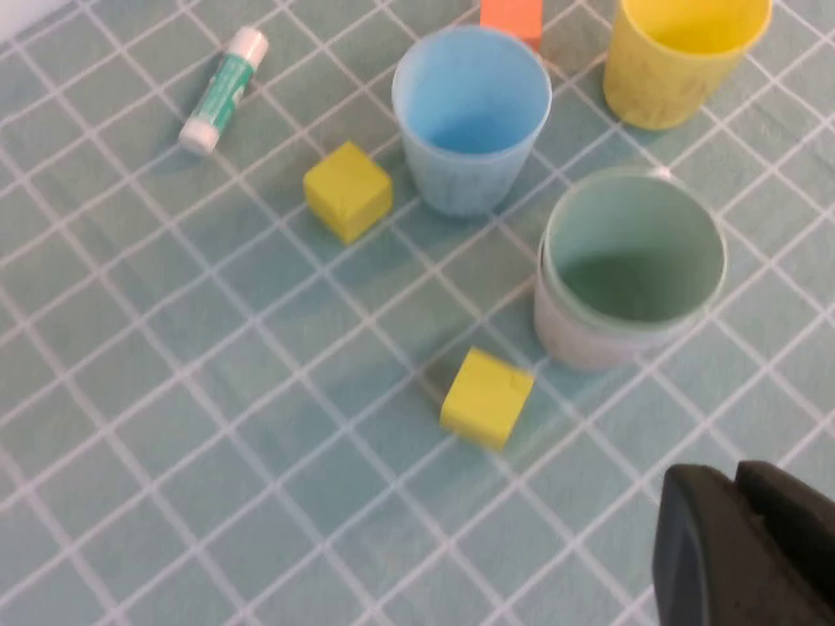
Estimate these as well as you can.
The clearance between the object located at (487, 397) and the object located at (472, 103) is 80mm.
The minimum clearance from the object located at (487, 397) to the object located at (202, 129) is 194mm.
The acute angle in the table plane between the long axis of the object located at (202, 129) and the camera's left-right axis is 68 deg.
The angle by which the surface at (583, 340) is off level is 83 deg.
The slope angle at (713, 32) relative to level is 81 deg.
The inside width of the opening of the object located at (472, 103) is 71mm.
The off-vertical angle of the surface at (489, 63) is 12 deg.
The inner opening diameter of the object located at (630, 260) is 69mm.
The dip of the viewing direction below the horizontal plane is 69 deg.
